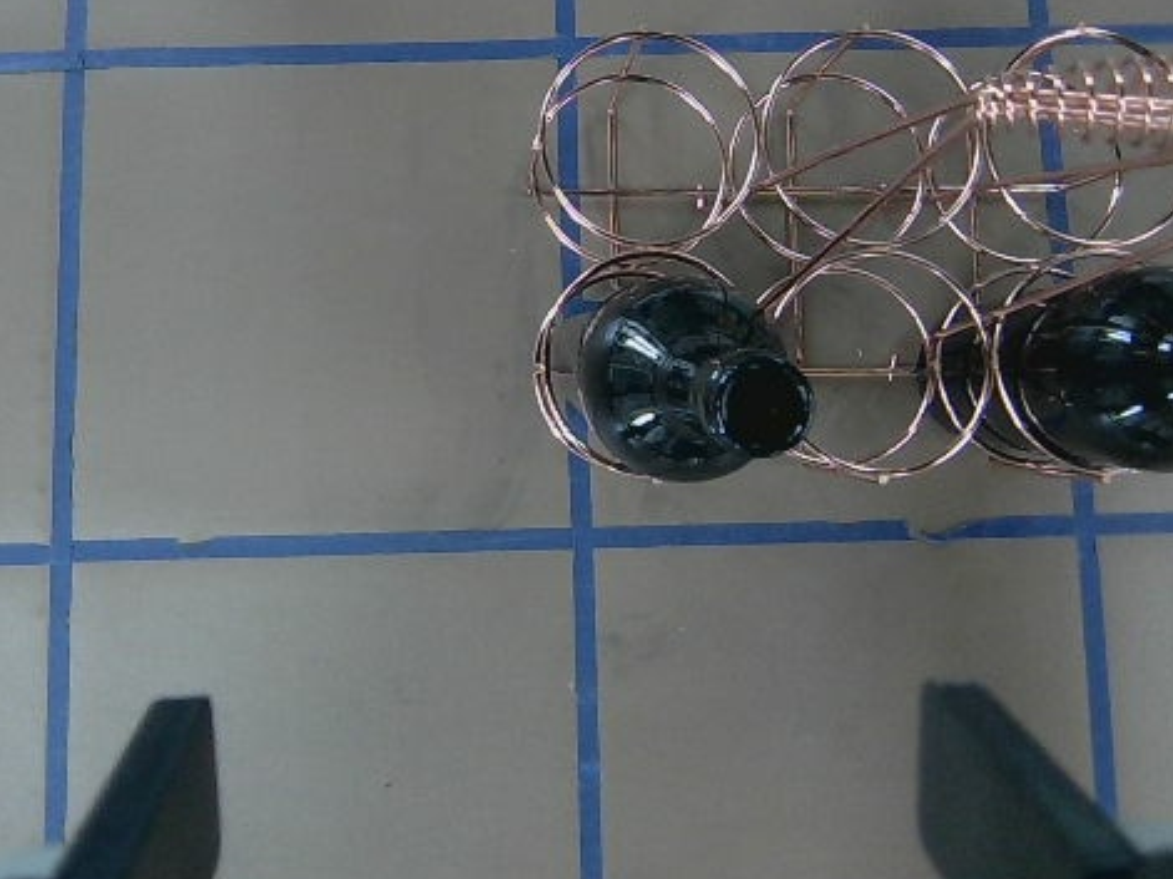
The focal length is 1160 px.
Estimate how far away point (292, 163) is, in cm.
56.6
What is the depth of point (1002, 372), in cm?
45.0
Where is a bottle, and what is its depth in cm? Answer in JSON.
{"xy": [693, 389], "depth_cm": 33.1}
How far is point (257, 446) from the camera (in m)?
0.550
